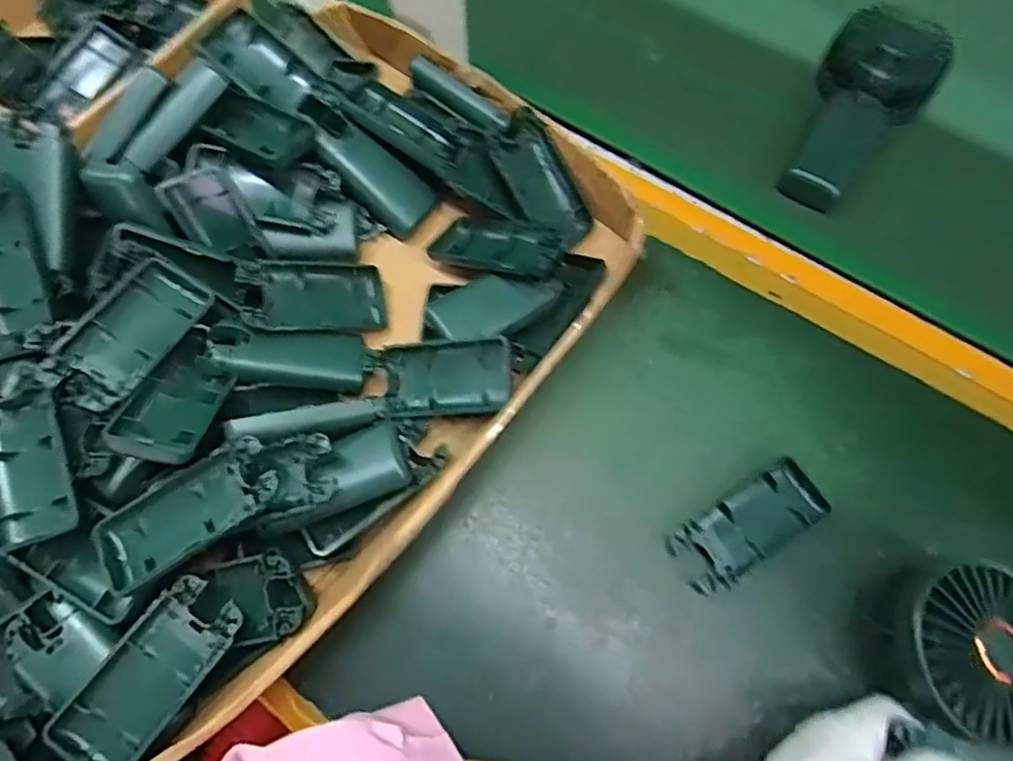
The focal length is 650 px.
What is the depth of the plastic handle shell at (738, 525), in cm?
38.3
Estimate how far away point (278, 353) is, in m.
0.390
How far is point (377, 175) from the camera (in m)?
0.444
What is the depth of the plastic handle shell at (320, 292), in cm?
41.9
